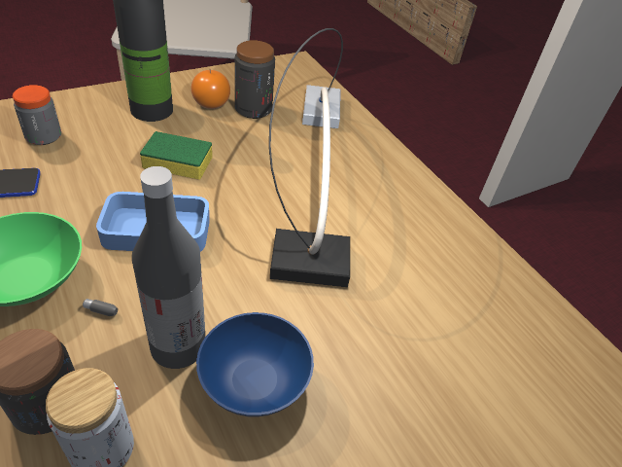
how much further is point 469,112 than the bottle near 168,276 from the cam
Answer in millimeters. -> It's 1918 mm farther away.
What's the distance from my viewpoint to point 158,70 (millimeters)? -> Approximately 1036 mm.
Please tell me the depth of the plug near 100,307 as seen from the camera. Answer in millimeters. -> Roughly 750 mm.
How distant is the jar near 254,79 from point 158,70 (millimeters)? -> 186 mm or so.
